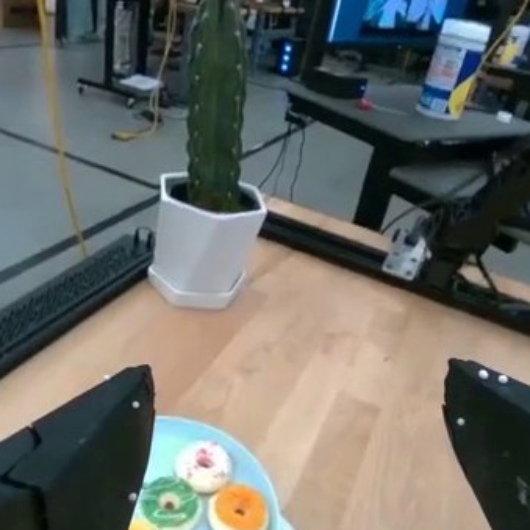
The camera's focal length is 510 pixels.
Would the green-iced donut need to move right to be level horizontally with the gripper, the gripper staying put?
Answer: Yes.
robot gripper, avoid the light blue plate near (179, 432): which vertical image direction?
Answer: Up.
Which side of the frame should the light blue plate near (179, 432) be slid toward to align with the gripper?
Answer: Right.
